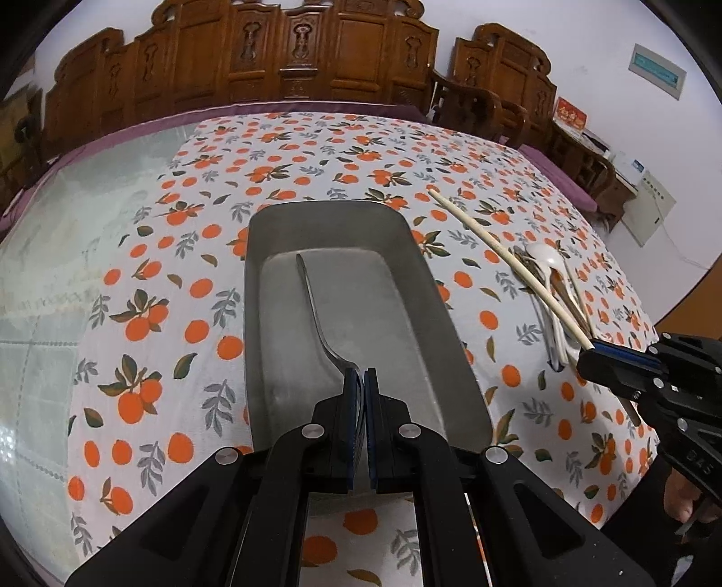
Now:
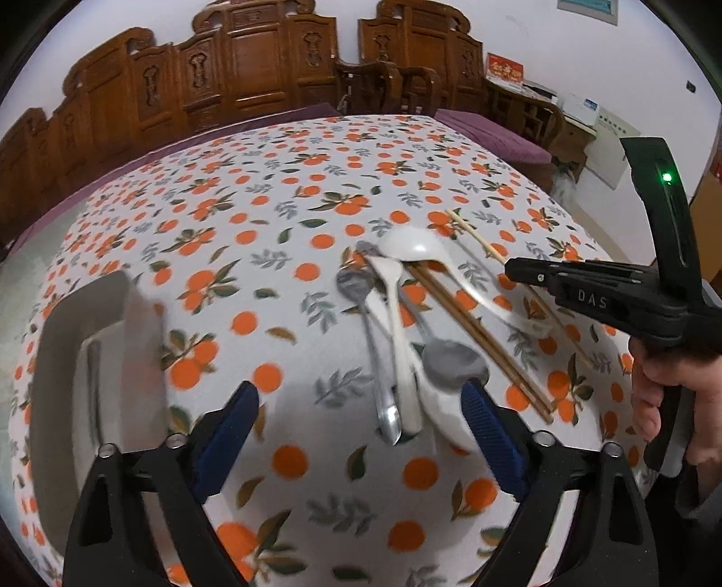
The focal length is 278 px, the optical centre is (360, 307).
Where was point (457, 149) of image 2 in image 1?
[546, 189]
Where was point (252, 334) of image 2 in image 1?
[471, 289]
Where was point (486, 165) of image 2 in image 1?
[566, 209]
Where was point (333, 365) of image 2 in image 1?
[522, 320]
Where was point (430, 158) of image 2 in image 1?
[533, 193]
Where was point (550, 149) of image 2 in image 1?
[597, 199]
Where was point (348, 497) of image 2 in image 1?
[540, 401]
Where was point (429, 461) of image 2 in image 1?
[570, 385]
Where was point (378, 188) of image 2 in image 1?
[511, 209]
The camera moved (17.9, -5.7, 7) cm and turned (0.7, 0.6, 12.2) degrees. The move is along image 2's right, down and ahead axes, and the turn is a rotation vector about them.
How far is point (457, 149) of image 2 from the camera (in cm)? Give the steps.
Match in image 1: (546, 189)
Lens distortion: too large to triangulate
Depth by eye ~ 43.4 cm
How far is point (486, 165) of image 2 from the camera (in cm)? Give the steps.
Match in image 1: (566, 209)
Lens distortion: too large to triangulate
Depth by eye ~ 40.1 cm
